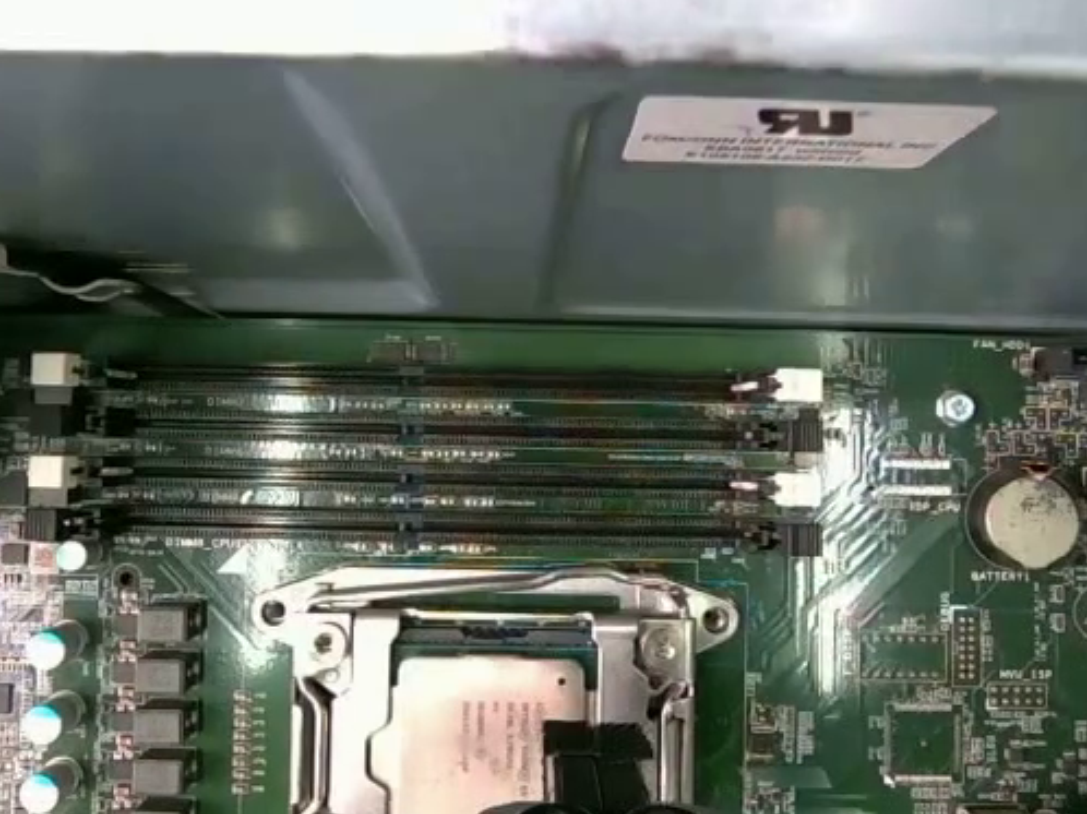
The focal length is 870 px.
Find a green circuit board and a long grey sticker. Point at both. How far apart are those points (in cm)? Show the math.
Green circuit board: at (909, 677), depth ≈ 18.5 cm
Long grey sticker: at (743, 132), depth ≈ 7.8 cm
Gap in the image plane ≈ 10.6 cm
Depth gap = 18.5 - 7.8 = 10.7 cm
Distance = √(gap in the image plane² + depth gap²) = √(10.6² + 10.7²) = 15.1 cm
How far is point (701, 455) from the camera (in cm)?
18.4
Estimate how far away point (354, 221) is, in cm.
11.7
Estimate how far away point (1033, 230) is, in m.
0.11
